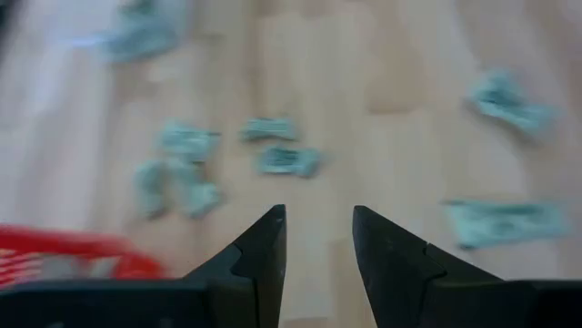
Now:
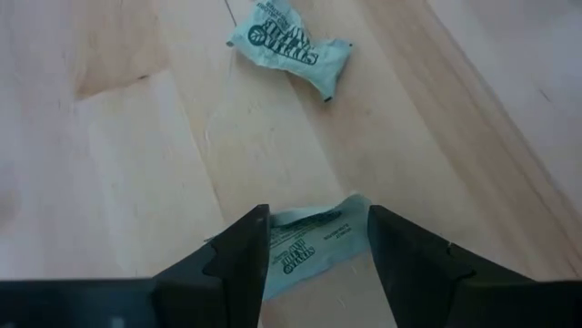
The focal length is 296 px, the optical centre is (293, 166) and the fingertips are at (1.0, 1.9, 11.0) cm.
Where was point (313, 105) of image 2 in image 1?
[516, 142]
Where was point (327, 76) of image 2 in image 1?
[534, 126]
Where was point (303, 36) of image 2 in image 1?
[517, 101]
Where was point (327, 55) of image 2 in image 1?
[536, 114]
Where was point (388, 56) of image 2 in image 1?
out of view
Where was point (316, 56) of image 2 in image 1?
[526, 113]
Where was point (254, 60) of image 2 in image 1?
[481, 110]
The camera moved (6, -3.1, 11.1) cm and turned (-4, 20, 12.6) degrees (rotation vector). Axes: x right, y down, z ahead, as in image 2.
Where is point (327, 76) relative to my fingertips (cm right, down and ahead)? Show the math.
Same point in image 1: (534, 126)
Lens distortion: too large to triangulate
Depth ~ 11.9 cm
Right of the camera = (x - centre x) * depth / focal length = (327 - 293) * 11.9 / 296 = 1.4 cm
Down from the camera = (y - centre y) * depth / focal length = (76 - 166) * 11.9 / 296 = -3.6 cm
Offset = (right, down, depth) - fingertips = (1.4, -3.6, 11.9) - (1.0, 1.9, 11.0) = (0.4, -5.5, 0.9) cm
If I closed now, would that point be between the fingertips? no
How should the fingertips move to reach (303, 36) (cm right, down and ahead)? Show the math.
Same point in image 1: (517, 101)
Lens distortion: too large to triangulate
Depth ~ 12.5 cm
Right of the camera = (x - centre x) * depth / focal length = (303 - 293) * 12.5 / 296 = 0.4 cm
Down from the camera = (y - centre y) * depth / focal length = (36 - 166) * 12.5 / 296 = -5.5 cm
Offset = (right, down, depth) - fingertips = (0.4, -5.5, 12.5) - (1.0, 1.9, 11.0) = (-0.6, -7.4, 1.5) cm
If I closed now, would that point be between the fingertips? no
